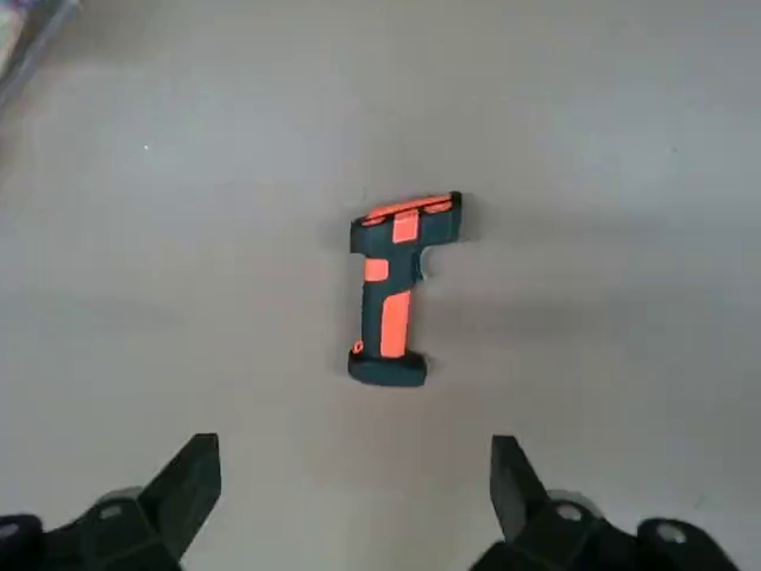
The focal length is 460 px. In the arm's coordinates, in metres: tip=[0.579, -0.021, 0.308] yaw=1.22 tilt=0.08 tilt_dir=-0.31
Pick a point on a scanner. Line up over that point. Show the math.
Scanner: at (392, 286)
Where the gripper would land: (377, 286)
Gap right in the picture: about 0.015 m
Gap up in the picture: about 0.001 m
Picture right, in the arm's axes = (cos(yaw), sin(yaw)) = (cos(1.22), sin(1.22)) = (0.344, 0.939)
Picture up, in the arm's axes = (-sin(yaw), cos(yaw)) = (-0.939, 0.344)
Move = gap right * picture right + gap up * picture up = 0.015 * (0.344, 0.939) + 0.001 * (-0.939, 0.344) = (0.004, 0.014) m
New position = tip + move = (0.579, -0.021) + (0.004, 0.014) = (0.583, -0.007) m
Distance to move = sqrt(0.004^2 + 0.014^2) = 0.015 m
Lined up before moving (within 0.02 m)? 0.015 < 0.02, so yes
